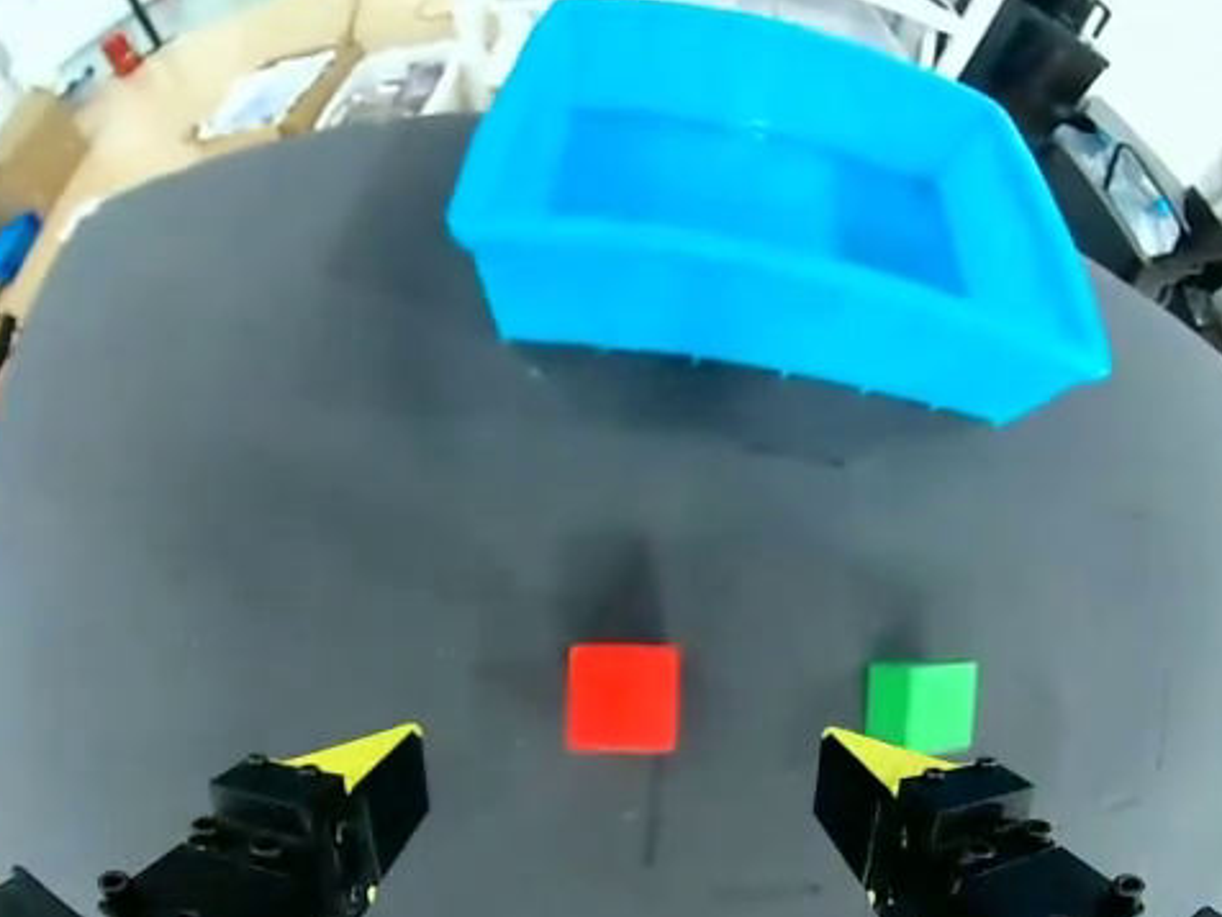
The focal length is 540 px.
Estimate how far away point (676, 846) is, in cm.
16.4
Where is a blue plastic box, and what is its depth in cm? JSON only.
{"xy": [704, 183], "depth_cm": 21.0}
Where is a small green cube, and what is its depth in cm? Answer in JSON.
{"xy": [920, 702], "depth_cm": 14.9}
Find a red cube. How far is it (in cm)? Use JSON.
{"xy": [625, 684], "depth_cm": 14.5}
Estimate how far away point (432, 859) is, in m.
0.158
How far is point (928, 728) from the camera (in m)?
0.148
